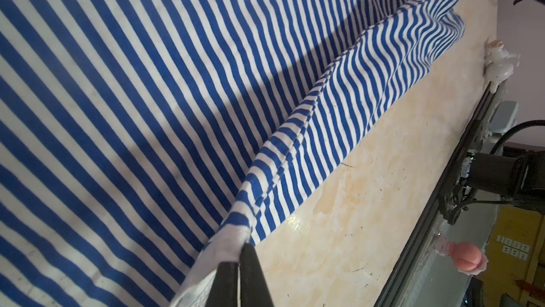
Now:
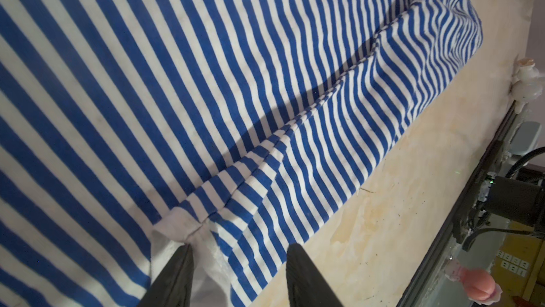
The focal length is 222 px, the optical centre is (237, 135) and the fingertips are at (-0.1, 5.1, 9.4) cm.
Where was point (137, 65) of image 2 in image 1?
[124, 49]
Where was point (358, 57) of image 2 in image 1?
[325, 45]
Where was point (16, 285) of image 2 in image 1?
[30, 234]
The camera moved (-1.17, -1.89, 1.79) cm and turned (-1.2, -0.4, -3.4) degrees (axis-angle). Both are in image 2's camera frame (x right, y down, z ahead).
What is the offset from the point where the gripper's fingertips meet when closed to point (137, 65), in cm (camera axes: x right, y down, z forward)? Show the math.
In image 1: (124, 49)
Lens distortion: small, but non-square pixels can throw off triangulation
Depth ≈ 9.2 cm
Right of the camera ≈ -4.1 cm
Down from the camera ≈ -2.7 cm
Offset = (right, down, depth) - fingertips = (-4.1, -2.7, 9.2) - (-0.1, 5.1, 9.4) = (-4.0, -7.8, -0.2) cm
Would the fingertips close on that exact spot? no
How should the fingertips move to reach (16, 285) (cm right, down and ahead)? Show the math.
In image 1: (30, 234)
Lens distortion: small
Without the rotation = (30, 234) rotated by (1.2, 0.4, 3.4) degrees = (29, 216)
Parallax in y = 216 - 285 = -69 px
Pixels from centre = 216 - 135 = 81 px
Depth = (focal length · move down - pixels from centre · move ahead) / parallax = (222 · (-1.89) - 81 · 1.79) / (-69) = (-419.58 - 144.99) / (-69) = -564.57 / (-69) = 8.2 cm
Right of the camera ≈ -8.2 cm
Down from the camera ≈ 5.1 cm
Offset = (right, down, depth) - fingertips = (-8.2, 5.1, 8.2) - (-0.1, 5.1, 9.4) = (-8.1, 0.0, -1.2) cm
Would the fingertips close on that exact spot? no
